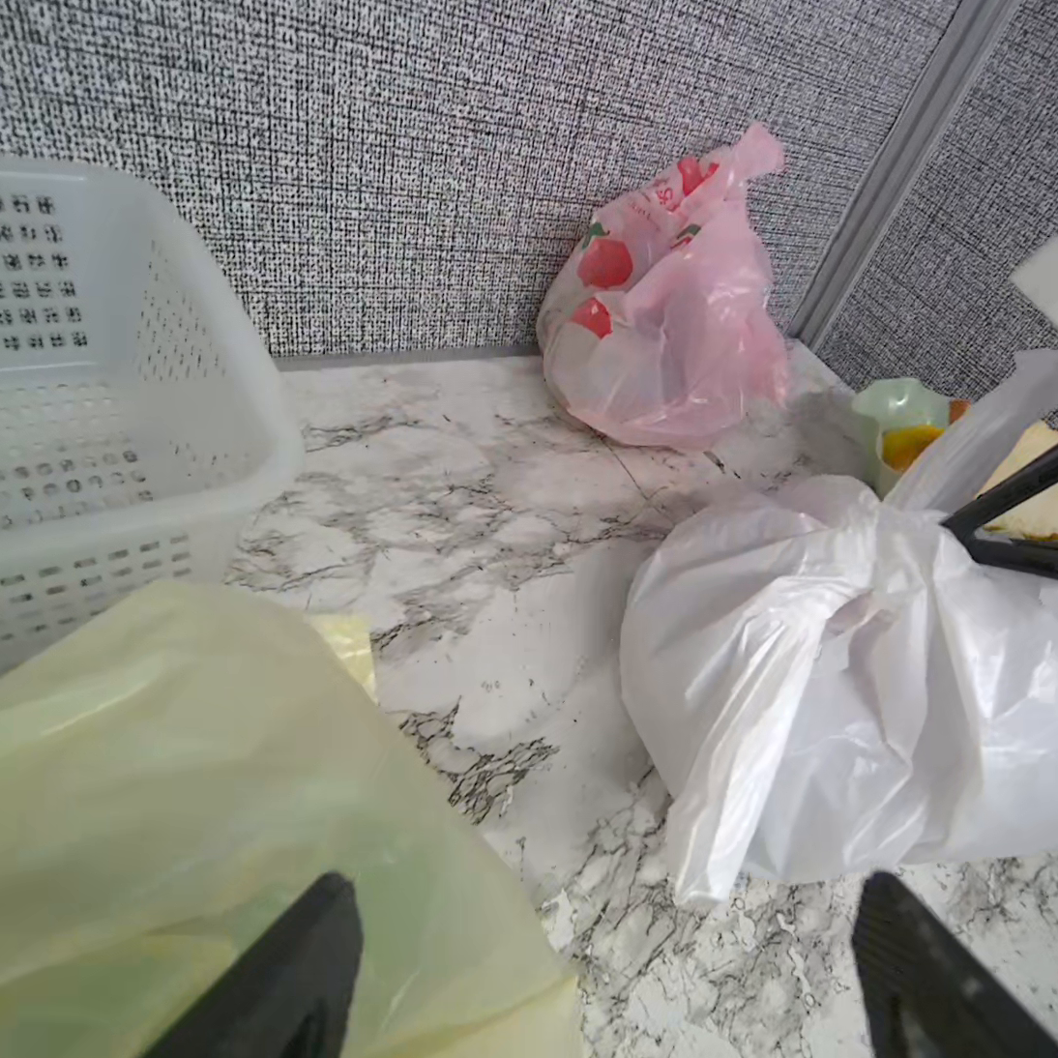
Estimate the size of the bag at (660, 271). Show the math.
True size: about 19.4 cm
Opposite edges: (659, 177), (663, 445)
Size in pixels = sqrt((663 - 659)^2 + (445 - 177)^2) = 268 px
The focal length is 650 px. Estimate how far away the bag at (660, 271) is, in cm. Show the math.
Depth = focal length * true size / size in pixels = 650 * 19.4 / 268 = 47.1 cm
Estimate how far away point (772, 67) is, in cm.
58.9
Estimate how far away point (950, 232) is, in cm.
70.4
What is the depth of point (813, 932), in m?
0.319
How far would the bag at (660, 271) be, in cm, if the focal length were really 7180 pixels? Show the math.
Depth = focal length * true size / size in pixels = 7180 * 19.4 / 268 = 519.7 cm
